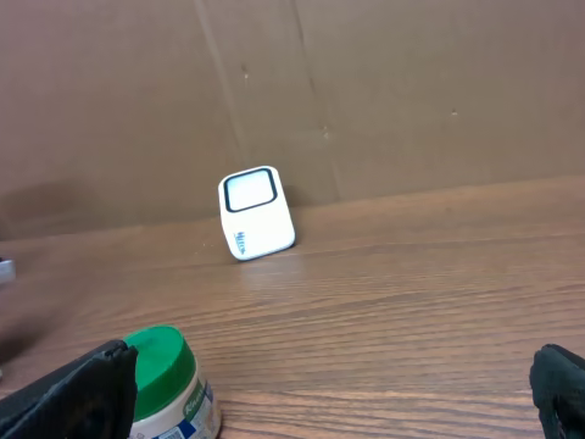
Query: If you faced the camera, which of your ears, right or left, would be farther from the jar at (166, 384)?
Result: left
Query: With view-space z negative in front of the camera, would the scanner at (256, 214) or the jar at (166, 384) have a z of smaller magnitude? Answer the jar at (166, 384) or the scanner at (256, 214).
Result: the jar
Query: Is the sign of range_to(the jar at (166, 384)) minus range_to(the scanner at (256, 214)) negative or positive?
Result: negative
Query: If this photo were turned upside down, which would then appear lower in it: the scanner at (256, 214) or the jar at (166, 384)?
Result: the scanner
